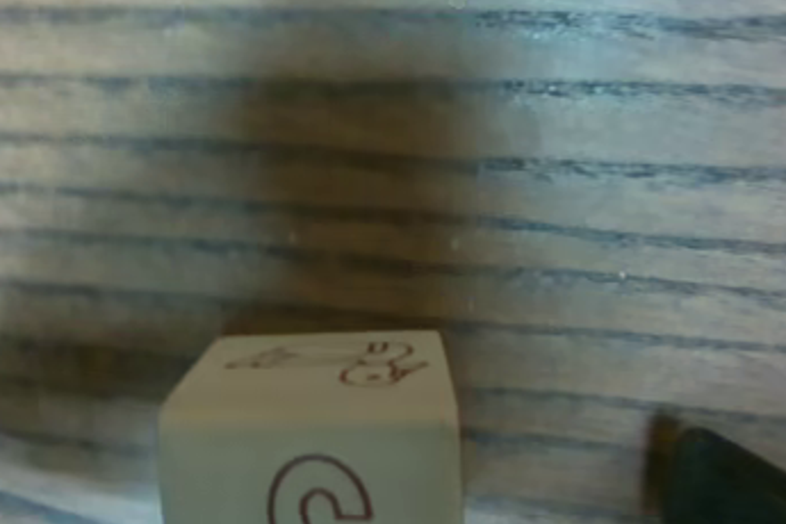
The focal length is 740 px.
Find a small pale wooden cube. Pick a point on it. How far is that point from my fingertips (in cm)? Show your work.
Where the fingertips would meet: pixel (322, 464), depth ≈ 9.5 cm
Small pale wooden cube: pixel (308, 424), depth ≈ 7.2 cm
Forward = object depth - fingertip depth = 7.2 - 9.5 = -2.3 cm
Right of the fingertips ≈ -0.1 cm
Down from the fingertips ≈ -1.2 cm
Distance = sqrt(forward^2 + right^2 + down^2) = sqrt((-2.3)^2 + (-0.1)^2 + (-1.2)^2) = 2.6 cm
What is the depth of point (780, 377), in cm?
9.8
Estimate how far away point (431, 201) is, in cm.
10.0
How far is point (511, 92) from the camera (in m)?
0.098
